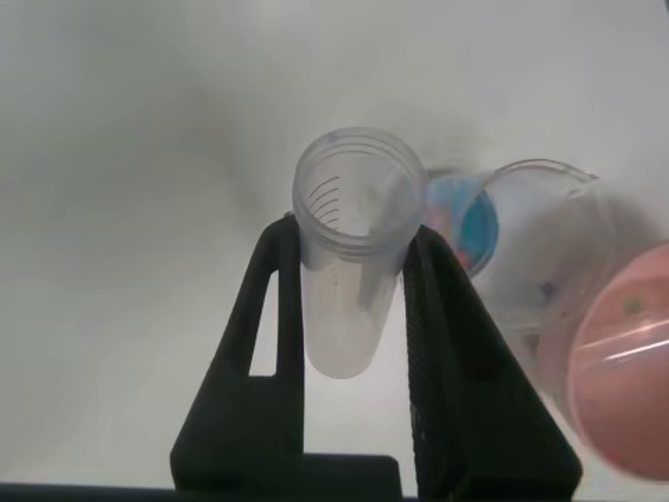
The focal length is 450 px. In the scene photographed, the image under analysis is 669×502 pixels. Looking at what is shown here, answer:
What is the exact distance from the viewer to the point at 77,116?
265 millimetres

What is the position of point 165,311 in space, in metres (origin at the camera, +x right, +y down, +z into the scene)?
(-0.109, 0.039, 0.286)

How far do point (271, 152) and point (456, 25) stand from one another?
14.7 cm

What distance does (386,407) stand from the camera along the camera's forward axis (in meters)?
0.321

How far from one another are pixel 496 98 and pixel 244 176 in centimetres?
17.7

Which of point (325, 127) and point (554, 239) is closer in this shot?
point (325, 127)

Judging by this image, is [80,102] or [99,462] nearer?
[80,102]

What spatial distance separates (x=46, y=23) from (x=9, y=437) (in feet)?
0.845

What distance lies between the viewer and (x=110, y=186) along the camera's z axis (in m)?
0.273

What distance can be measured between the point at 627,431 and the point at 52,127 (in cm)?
42.2

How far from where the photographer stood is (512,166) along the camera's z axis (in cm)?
31.7

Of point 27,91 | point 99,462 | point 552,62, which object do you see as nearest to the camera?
point 27,91

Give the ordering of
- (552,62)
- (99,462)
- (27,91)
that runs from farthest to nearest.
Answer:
(552,62) > (99,462) > (27,91)

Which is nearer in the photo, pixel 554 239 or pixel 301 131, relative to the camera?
pixel 301 131

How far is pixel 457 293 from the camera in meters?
0.098

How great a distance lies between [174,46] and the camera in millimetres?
271

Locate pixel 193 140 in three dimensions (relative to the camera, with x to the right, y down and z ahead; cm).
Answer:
(-8.8, -6.9, 27.9)

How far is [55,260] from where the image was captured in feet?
0.890

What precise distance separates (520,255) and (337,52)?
0.612ft

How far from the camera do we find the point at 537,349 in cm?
33.5

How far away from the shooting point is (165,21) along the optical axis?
269 mm

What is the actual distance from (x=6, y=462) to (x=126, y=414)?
0.266ft

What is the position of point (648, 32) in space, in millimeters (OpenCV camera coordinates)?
(218, -152, 324)
